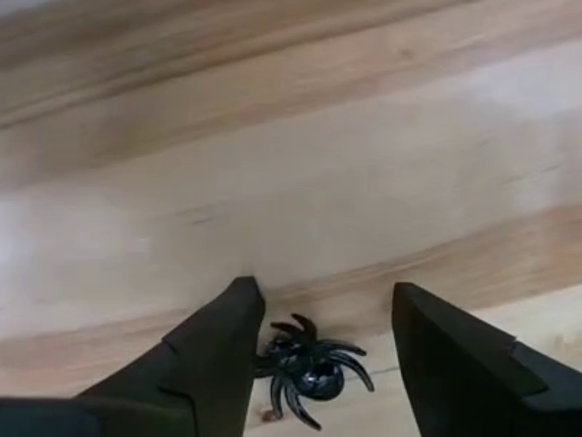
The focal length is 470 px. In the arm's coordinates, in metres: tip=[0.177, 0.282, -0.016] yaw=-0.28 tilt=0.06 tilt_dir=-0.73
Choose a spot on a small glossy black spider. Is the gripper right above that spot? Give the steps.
Small glossy black spider: pixel (306, 366)
Going straight down, the gripper lands at: (331, 306)
Error right in the image ≈ -0.006 m
Error up in the image ≈ -0.011 m
Image right, in the arm's axes = (cos(yaw), sin(yaw)) = (cos(-0.28), sin(-0.28)) = (0.961, -0.276)
Image up, in the arm's axes = (-sin(yaw), cos(yaw)) = (0.276, 0.961)
Move = error right * image right + error up * image up = -0.006 * (0.961, -0.276) + (-0.011) * (0.276, 0.961) = (-0.009, -0.009) m
New position = tip + move = (0.177, 0.282) + (-0.009, -0.009) = (0.168, 0.273) m
Distance to move = sqrt((-0.009)^2 + (-0.009)^2) = 0.013 m
Lined up (within 0.02 m)? 0.013 < 0.02, so yes
